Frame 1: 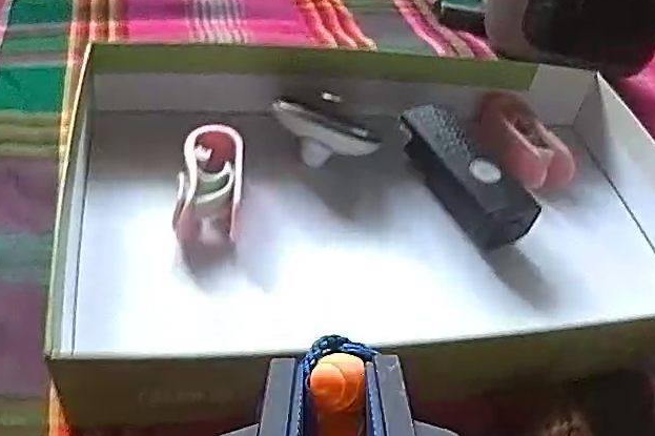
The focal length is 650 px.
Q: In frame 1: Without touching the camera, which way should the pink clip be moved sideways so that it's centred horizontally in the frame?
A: left
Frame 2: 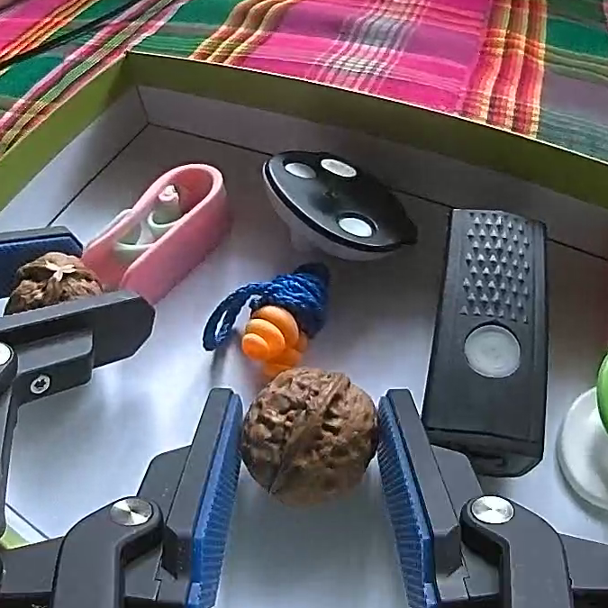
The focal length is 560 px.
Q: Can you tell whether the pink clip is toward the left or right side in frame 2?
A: left
